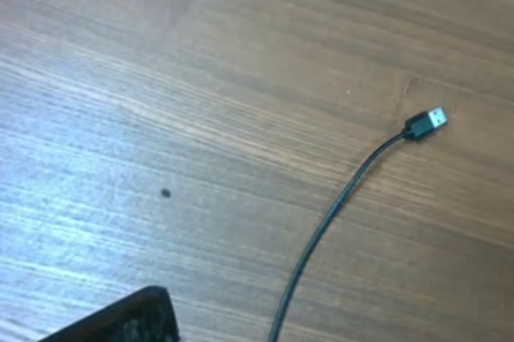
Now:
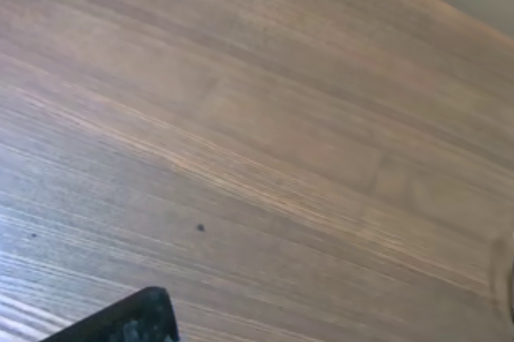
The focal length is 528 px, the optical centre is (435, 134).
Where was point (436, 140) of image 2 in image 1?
[486, 49]
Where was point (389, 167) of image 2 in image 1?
[419, 93]
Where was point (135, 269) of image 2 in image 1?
[83, 252]
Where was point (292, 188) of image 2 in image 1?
[286, 132]
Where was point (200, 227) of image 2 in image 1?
[165, 193]
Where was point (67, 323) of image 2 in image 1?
[0, 324]
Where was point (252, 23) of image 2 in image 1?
out of view
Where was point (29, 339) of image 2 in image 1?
out of view
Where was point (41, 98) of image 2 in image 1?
out of view
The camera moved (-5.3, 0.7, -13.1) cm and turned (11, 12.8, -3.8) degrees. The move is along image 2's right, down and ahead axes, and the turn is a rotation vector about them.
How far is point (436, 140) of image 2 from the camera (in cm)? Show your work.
In image 1: (486, 49)
Lens distortion: small
Corrected for the turn = (486, 49) rotated by (-11, -12.8, 3.8) degrees = (369, 151)
Parallax in x = 369 - 436 = -67 px
Pixels from centre = 369 - 435 = -66 px
Depth = (focal length * move right - pixels from centre * move ahead) / parallax = (528 * (-5.3) - (-66) * (-13.1)) / (-67) = (-2798.4 - 864.6) / (-67) = -3663 / (-67) = 54.7 cm
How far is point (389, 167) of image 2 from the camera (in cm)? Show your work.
In image 1: (419, 93)
Lens distortion: small
Corrected for the turn = (419, 93) rotated by (-11, -12.8, 3.8) degrees = (297, 190)
Parallax in x = 297 - 389 = -92 px
Pixels from centre = 297 - 435 = -138 px
Depth = (focal length * move right - pixels from centre * move ahead) / parallax = (528 * (-5.3) - (-138) * (-13.1)) / (-92) = (-2798.4 - 1807.8) / (-92) = -4606.2 / (-92) = 50.1 cm
